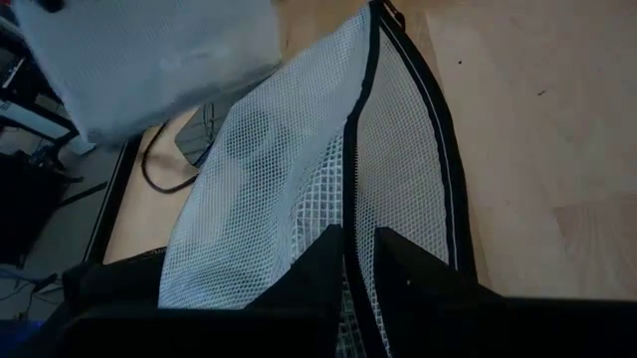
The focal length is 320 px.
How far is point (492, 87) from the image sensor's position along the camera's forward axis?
0.250 meters

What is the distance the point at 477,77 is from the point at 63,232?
3441mm

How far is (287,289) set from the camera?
0.062m

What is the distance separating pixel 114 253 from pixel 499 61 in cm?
50.3

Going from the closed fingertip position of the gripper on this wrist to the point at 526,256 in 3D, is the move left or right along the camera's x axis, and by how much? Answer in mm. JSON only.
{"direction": "right", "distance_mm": 114}

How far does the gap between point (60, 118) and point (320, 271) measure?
390.5cm

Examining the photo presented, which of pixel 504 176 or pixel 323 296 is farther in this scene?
pixel 504 176

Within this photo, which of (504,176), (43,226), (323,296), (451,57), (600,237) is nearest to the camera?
(323,296)

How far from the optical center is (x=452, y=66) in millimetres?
278

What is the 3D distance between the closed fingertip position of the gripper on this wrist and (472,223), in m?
0.142

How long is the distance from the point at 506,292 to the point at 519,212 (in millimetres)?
52

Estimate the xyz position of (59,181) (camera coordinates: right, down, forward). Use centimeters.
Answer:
(-251.1, -0.4, 306.0)

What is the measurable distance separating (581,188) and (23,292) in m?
2.928

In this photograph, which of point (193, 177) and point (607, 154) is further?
point (193, 177)

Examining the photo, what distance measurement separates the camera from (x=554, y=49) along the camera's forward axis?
23.7 cm

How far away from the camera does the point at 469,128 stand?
0.246m

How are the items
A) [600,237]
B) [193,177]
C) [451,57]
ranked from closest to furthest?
[600,237], [451,57], [193,177]

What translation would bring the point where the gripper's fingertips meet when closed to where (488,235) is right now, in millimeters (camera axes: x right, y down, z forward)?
(99, 16, 99)

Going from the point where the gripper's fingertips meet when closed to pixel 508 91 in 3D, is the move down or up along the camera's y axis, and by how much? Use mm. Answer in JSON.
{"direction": "up", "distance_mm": 87}

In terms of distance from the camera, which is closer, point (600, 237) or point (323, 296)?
point (323, 296)

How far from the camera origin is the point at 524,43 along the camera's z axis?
0.827 ft

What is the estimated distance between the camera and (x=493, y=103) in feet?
0.802

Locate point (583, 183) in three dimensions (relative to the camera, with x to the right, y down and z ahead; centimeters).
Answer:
(15.9, 0.1, 19.3)

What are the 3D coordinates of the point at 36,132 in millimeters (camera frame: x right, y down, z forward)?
(-2685, -465, 3008)

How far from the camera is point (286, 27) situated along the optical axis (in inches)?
17.78

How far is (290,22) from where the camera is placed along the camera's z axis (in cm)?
45.2

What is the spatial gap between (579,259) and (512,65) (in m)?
0.152
